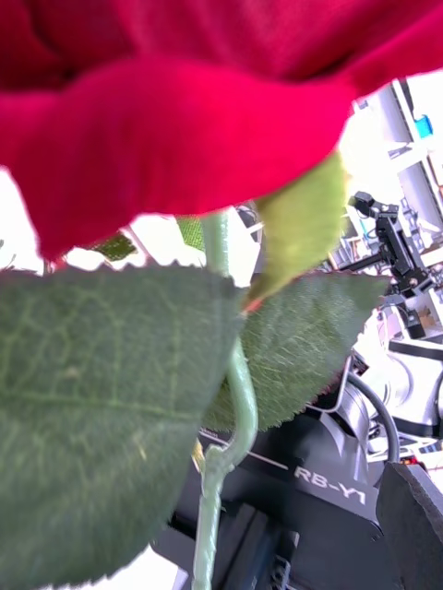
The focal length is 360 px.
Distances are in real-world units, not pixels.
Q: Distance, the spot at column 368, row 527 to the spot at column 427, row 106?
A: That's roughly 5.03 m.
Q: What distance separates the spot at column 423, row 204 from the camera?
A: Approximately 4.25 m.
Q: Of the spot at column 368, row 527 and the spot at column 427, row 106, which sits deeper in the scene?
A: The spot at column 427, row 106, it's more distant.
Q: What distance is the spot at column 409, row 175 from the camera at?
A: Maybe 4.26 m.
